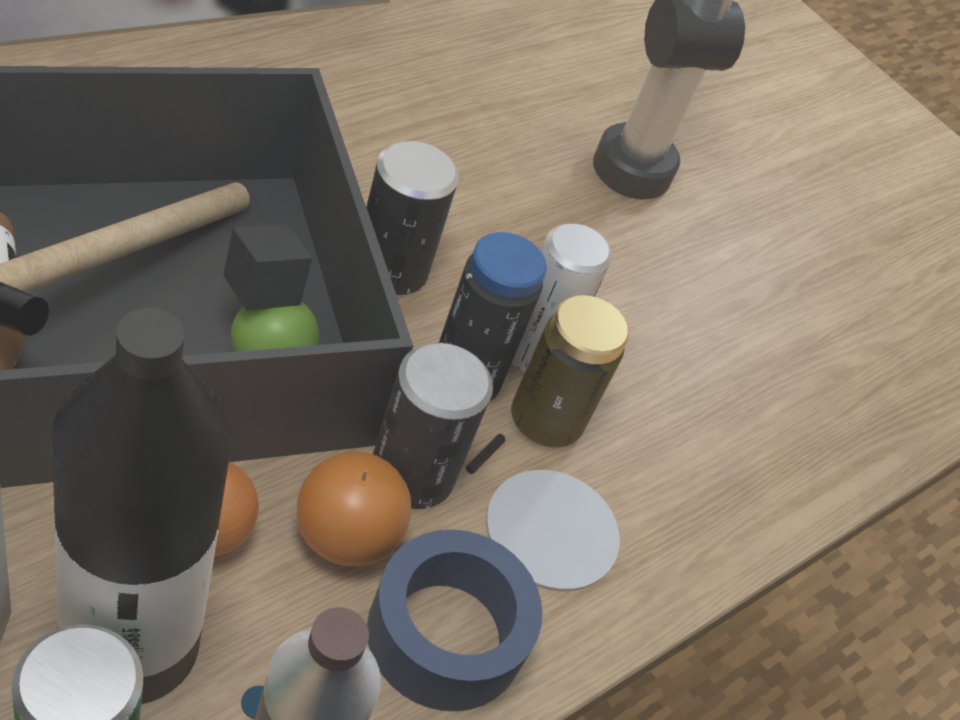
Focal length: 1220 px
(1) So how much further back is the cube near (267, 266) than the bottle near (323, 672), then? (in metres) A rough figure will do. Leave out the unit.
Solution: 0.23
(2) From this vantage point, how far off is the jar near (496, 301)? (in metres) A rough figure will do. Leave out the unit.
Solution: 0.88
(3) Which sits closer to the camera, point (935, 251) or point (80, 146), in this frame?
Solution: point (80, 146)
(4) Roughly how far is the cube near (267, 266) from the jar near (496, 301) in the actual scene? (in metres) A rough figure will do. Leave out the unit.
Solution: 0.17
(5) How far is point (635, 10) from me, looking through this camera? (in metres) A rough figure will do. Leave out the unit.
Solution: 1.42
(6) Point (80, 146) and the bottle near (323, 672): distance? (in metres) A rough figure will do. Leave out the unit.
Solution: 0.55
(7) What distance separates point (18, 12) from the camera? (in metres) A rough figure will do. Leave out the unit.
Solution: 1.14
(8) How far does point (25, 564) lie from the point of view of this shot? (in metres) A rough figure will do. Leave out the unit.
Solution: 0.81
